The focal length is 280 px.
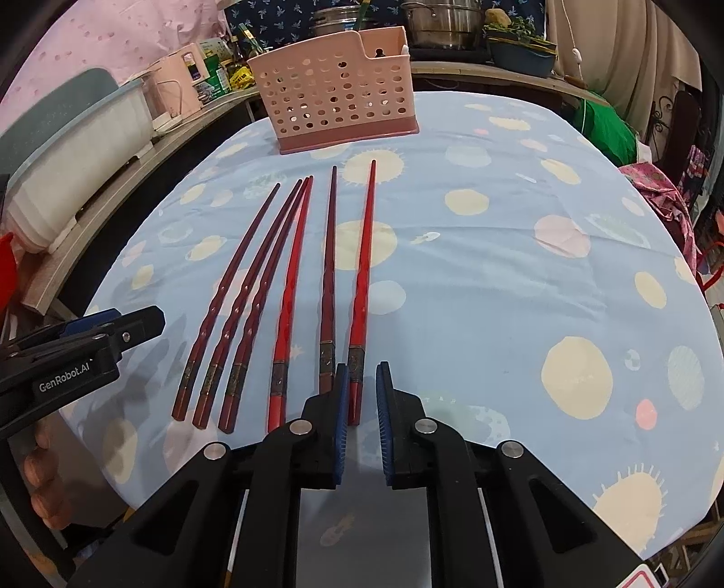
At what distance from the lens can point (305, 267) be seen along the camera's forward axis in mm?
187

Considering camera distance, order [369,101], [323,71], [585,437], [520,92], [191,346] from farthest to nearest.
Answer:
[520,92] → [369,101] → [323,71] → [191,346] → [585,437]

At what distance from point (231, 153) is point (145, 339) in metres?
0.40

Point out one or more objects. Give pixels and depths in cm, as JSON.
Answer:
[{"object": "pale blue planet-print tablecloth", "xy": [497, 271], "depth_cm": 15.8}, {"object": "pink perforated plastic utensil basket", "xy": [335, 99], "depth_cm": 26.7}]

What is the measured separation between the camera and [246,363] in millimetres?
151

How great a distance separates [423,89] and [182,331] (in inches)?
34.06

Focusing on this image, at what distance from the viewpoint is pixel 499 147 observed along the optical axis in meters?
0.25

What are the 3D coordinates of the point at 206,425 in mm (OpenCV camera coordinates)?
(-89, 69, 130)

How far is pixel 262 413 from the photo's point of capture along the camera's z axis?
132mm

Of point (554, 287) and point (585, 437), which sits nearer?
point (585, 437)

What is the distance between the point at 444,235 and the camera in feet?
0.60

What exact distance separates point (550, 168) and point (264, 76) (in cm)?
33.7

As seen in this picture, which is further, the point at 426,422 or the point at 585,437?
the point at 585,437

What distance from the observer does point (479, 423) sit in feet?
0.37

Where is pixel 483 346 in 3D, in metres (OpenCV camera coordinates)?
(0.061, 0.022, 0.133)

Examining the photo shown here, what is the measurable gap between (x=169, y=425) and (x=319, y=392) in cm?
10.6

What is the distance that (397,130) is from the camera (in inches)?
11.59

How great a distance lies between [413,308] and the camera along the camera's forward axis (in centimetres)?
15.4
